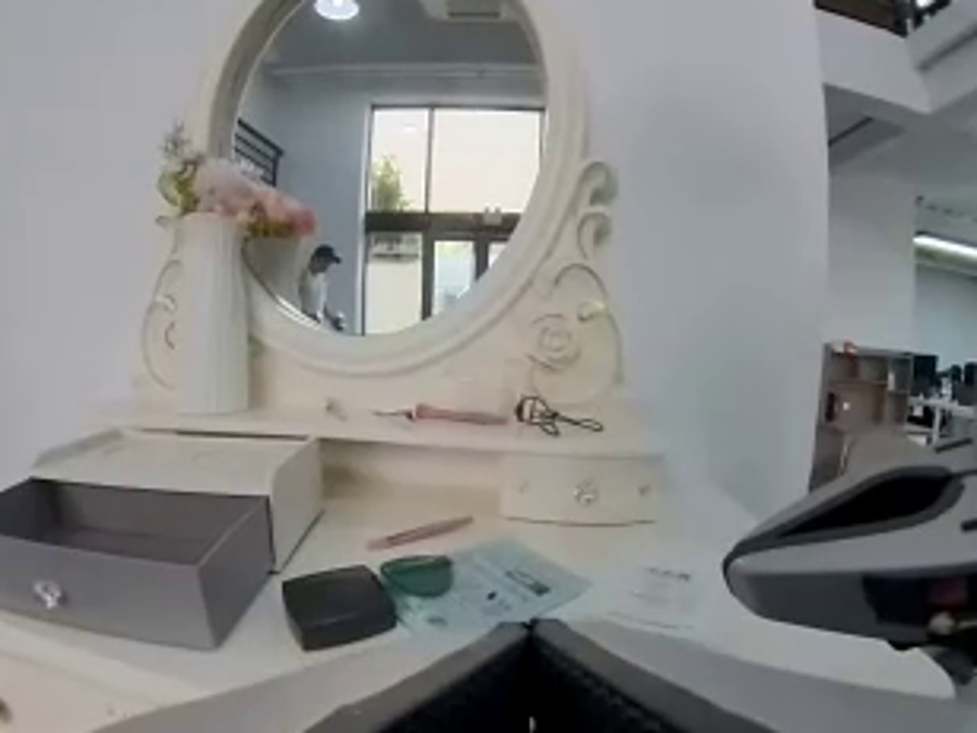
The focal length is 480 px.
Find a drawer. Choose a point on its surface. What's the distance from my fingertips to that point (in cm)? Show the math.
Where the fingertips would meet: pixel (562, 620), depth ≈ 11.0 cm
Drawer: pixel (556, 490), depth ≈ 48.2 cm
Ahead = object depth - fingertip depth = 48.2 - 11.0 = 37.2 cm
Right of the fingertips ≈ 2.0 cm
Down from the fingertips ≈ 3.8 cm
Total distance = sqrt(ahead^2 + right^2 + down^2) = sqrt(37.2^2 + 2.0^2 + 3.8^2) = 37.4 cm
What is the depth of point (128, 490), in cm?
32.2
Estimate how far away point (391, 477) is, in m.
0.58
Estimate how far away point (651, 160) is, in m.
0.57
